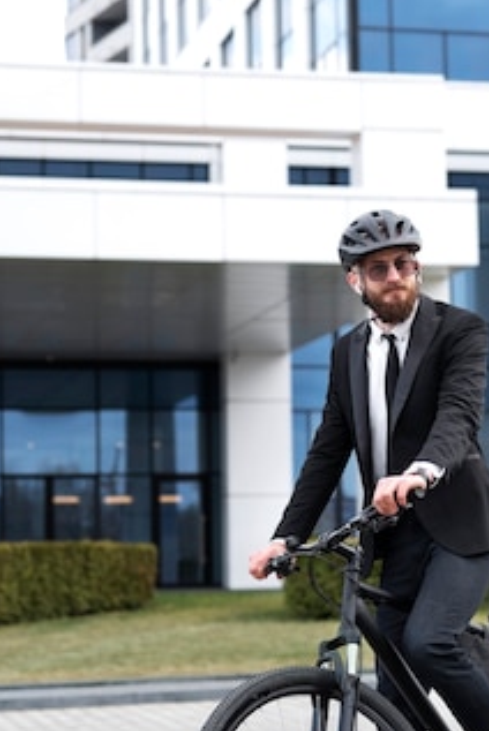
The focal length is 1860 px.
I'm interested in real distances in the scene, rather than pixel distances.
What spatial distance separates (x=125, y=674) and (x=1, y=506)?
1928cm

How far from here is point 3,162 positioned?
119 feet

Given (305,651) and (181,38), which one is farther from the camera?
(181,38)

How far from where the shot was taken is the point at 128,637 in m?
22.7

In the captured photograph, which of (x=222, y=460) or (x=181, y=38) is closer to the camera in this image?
(x=222, y=460)

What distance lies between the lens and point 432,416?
5.86 metres

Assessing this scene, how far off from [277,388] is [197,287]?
7.80m

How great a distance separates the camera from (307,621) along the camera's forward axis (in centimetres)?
2378

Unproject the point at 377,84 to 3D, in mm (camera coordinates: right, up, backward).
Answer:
(1930, 4095, -26970)

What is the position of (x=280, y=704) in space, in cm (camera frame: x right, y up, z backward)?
(10, -97, -531)

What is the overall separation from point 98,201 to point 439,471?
64.5ft

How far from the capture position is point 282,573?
5.64m

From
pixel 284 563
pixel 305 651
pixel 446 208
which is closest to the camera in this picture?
pixel 284 563

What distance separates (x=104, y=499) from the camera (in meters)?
36.9

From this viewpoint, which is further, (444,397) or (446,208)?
(446,208)

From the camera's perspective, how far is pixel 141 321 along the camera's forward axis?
30733mm

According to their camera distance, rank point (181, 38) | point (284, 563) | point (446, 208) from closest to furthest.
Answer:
point (284, 563), point (446, 208), point (181, 38)

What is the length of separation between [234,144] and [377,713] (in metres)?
23.9

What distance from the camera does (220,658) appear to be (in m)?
19.2

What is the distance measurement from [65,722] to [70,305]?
15364 mm

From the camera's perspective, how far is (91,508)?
36804 millimetres

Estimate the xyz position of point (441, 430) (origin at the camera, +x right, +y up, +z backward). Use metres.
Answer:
(0.60, -0.20, -5.60)

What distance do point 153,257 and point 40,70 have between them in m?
3.56
